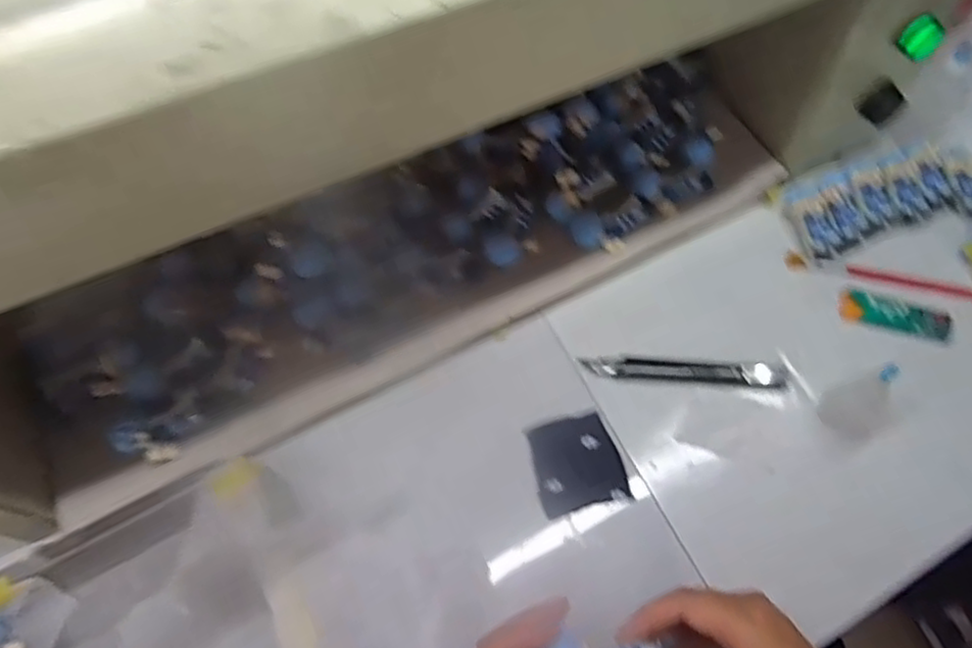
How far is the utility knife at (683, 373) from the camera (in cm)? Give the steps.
Opposite edges: (582, 367), (790, 378)
Physical size across the line of sight ≈ 14.7 cm
Apparent size = sqrt((790 - 582)^2 + (378 - 367)^2) = 208 px
Focal length ≈ 700 px
Depth = focal length * physical size / apparent size = 700 * 14.7 / 208 = 49.5 cm
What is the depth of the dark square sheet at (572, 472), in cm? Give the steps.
Opposite edges: (560, 417), (588, 507)
Physical size across the line of sight ≈ 6.3 cm
Apparent size = sqrt((588 - 560)^2 + (507 - 417)^2) = 94 px
Depth = focal length * physical size / apparent size = 700 * 6.3 / 94 = 46.9 cm
